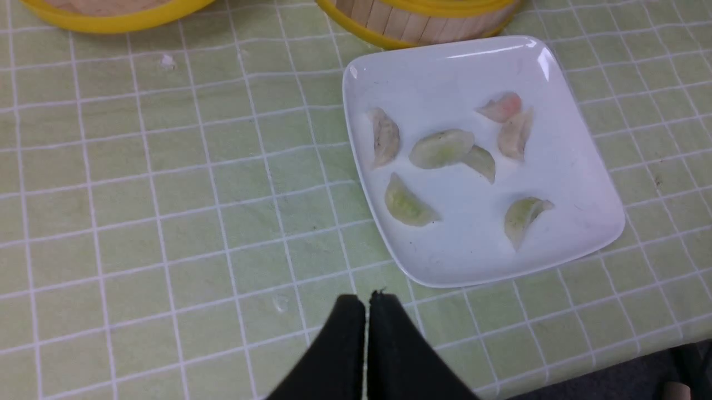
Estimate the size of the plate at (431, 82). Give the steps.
Actual span ~ 23.5 cm
Opposite edges: (447, 44), (516, 275)
Span in pixels = sqrt((516 - 447)**2 + (275 - 44)**2) = 241 px
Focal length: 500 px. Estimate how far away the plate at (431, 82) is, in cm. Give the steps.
Distance = focal length * actual span / span in pixels = 500 * 23.5 / 241 = 48.8 cm
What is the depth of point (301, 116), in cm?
46.6
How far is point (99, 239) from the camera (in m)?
0.398
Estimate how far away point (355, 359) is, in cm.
8.6
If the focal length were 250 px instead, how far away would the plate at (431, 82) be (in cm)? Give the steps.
Distance = focal length * actual span / span in pixels = 250 * 23.5 / 241 = 24.4 cm
